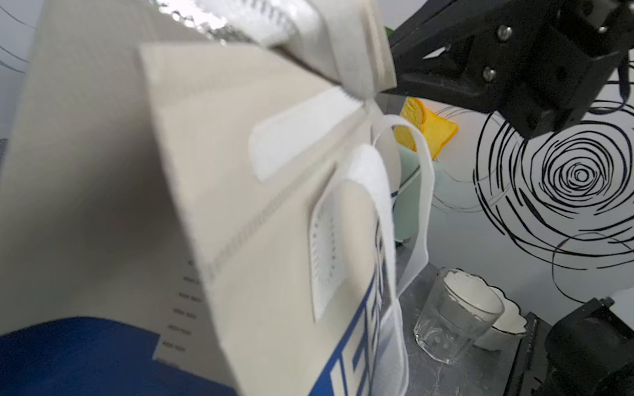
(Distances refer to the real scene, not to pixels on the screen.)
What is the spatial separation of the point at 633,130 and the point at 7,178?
2.514ft

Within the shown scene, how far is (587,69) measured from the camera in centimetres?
18.2

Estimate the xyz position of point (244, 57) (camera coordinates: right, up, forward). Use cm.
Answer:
(-1.3, 2.3, 6.9)

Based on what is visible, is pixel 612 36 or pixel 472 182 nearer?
pixel 612 36

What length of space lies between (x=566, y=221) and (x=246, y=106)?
0.74 m

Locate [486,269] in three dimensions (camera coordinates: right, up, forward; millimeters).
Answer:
(323, -131, 728)

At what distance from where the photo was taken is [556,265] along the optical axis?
0.67 metres

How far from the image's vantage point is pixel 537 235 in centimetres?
68.4

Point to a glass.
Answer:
(449, 319)

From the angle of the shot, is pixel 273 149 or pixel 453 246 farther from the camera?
pixel 453 246

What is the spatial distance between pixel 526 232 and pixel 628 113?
22.1 centimetres

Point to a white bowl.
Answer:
[504,326]

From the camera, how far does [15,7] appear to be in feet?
1.75

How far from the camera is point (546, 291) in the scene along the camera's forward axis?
0.68 meters

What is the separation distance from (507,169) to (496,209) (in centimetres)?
7.0

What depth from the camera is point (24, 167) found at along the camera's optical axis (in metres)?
0.06

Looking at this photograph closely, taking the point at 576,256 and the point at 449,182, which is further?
the point at 449,182

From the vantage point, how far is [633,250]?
0.62 m

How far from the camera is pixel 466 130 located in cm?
73.5
